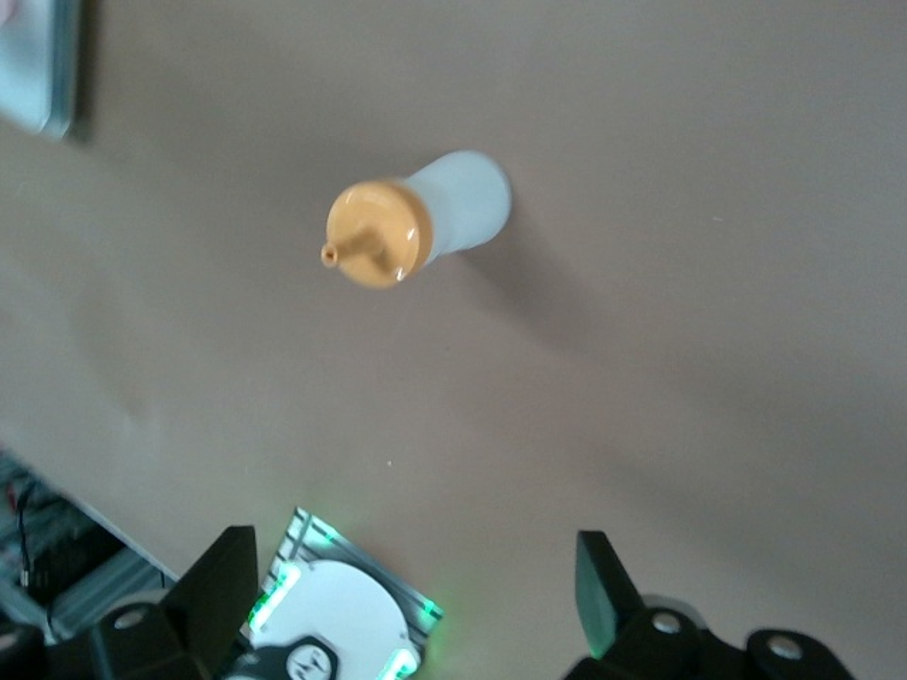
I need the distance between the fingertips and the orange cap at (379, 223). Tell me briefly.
Looks like 0.165m.

